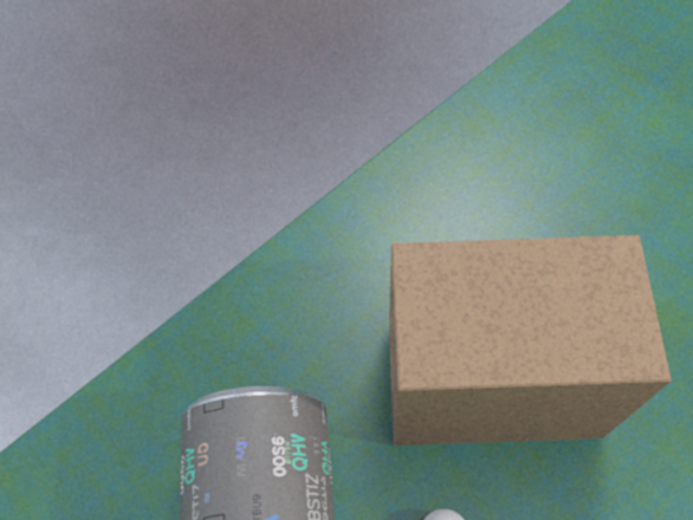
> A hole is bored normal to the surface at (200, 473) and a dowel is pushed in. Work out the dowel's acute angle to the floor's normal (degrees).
36
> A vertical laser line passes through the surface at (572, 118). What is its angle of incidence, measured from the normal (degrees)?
0
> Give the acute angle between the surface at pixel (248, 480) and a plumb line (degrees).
87
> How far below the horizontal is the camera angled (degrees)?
62
